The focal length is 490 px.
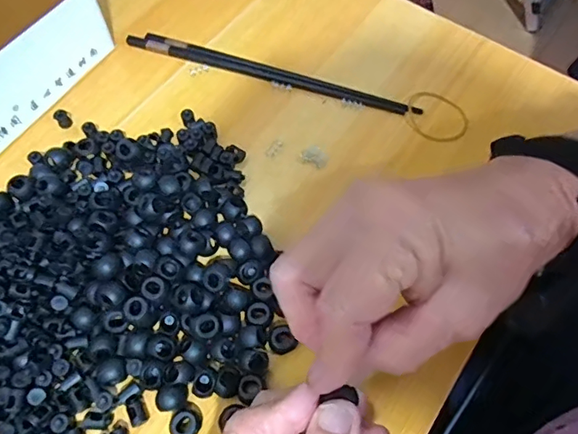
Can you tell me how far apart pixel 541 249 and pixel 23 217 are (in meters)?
0.300

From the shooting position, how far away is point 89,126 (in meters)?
0.365

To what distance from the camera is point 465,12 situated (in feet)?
3.920

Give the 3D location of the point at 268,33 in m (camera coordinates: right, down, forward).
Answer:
(-0.017, -0.161, 0.429)

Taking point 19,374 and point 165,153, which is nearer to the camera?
point 19,374

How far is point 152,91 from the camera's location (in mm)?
397

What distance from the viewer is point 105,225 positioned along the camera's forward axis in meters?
0.315

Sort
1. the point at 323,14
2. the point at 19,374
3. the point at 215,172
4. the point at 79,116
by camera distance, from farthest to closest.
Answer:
1. the point at 323,14
2. the point at 79,116
3. the point at 215,172
4. the point at 19,374

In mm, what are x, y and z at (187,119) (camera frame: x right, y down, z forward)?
(-77, -74, 371)

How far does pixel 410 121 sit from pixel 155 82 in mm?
208

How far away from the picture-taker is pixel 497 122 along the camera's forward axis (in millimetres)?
375

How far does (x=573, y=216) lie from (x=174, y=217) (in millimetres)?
235

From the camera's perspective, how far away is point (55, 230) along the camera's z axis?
321 mm

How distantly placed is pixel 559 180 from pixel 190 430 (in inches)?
8.96

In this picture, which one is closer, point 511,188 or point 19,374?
point 511,188

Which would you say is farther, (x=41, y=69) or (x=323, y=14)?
(x=323, y=14)

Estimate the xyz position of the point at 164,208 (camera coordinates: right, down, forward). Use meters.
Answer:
(-0.082, -0.006, 0.323)

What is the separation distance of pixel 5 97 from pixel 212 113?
147mm

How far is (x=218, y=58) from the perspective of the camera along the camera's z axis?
0.405 m

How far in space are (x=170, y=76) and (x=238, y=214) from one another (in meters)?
0.147

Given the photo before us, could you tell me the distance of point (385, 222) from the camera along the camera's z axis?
0.604 feet

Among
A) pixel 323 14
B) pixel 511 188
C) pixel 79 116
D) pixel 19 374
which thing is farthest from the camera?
pixel 323 14

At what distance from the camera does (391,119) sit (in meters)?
0.382
